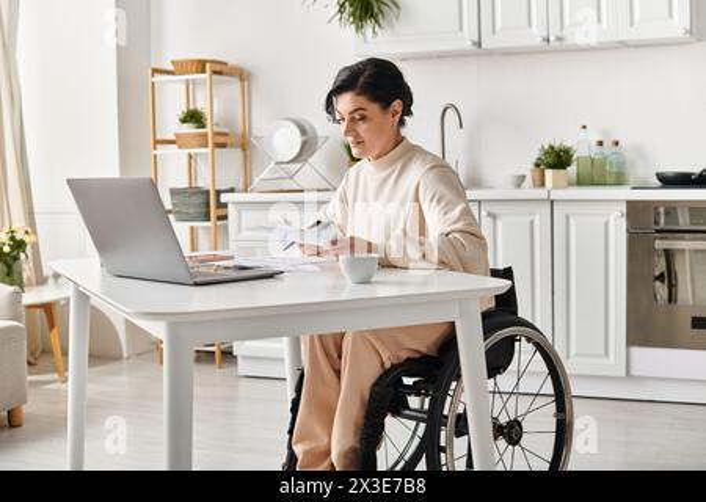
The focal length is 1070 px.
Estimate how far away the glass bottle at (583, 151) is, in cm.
479.7
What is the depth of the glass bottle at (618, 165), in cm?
475.4
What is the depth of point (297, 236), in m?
2.748
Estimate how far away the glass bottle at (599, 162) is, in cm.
477.7
